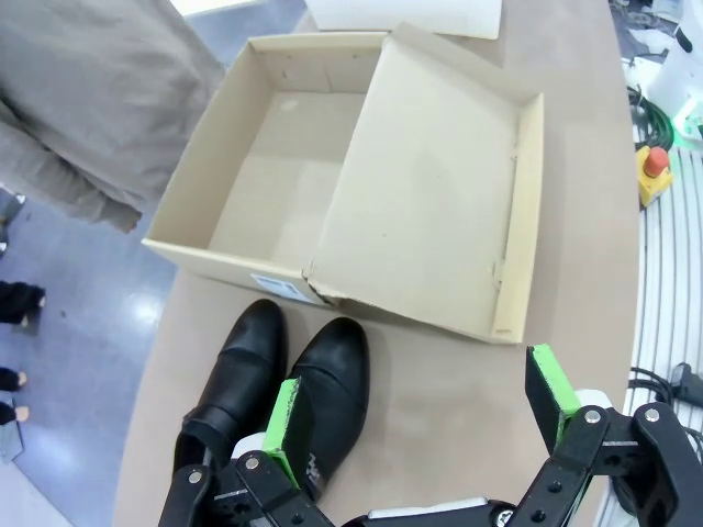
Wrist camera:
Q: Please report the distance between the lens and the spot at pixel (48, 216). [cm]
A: 203.7
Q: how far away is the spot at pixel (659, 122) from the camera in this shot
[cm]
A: 52.6
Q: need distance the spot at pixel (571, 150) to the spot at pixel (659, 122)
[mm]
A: 281
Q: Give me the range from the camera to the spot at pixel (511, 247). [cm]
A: 43.2
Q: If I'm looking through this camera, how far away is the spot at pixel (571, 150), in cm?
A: 46.5
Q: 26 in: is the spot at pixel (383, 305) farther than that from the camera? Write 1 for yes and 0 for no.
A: 0
